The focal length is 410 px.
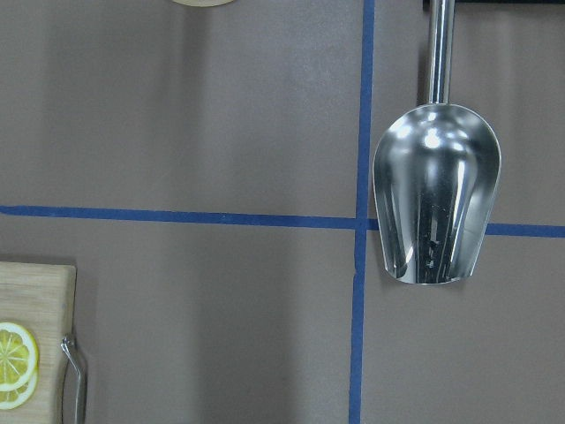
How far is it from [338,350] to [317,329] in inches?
0.98

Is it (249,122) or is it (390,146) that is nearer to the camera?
(390,146)

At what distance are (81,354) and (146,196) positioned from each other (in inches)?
6.19

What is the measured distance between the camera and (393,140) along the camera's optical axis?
1.056ft

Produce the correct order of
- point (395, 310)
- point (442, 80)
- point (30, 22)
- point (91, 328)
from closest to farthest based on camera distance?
point (442, 80) → point (395, 310) → point (91, 328) → point (30, 22)

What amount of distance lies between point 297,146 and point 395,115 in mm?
91

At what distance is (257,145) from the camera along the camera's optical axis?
14.68 inches

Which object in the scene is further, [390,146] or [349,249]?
[349,249]

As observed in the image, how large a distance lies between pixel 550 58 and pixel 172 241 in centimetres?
37.2

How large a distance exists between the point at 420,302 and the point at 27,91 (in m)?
0.42

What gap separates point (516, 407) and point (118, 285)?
1.187 ft

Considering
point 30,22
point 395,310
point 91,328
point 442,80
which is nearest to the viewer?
point 442,80

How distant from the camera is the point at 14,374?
1.161 ft

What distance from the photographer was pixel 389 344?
13.85 inches

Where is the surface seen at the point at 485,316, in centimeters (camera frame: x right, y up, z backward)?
(17.1, -9.0, -34.6)

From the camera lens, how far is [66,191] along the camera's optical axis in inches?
15.22

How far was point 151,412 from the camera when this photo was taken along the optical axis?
14.42 inches

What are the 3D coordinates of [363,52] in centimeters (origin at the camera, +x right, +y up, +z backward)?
(7.2, 14.3, -37.0)

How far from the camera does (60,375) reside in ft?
1.19

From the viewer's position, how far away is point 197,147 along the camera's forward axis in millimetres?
378

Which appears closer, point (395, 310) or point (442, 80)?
point (442, 80)

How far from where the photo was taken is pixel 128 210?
14.95 inches

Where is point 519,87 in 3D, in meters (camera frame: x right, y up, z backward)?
(0.206, 0.107, -0.355)
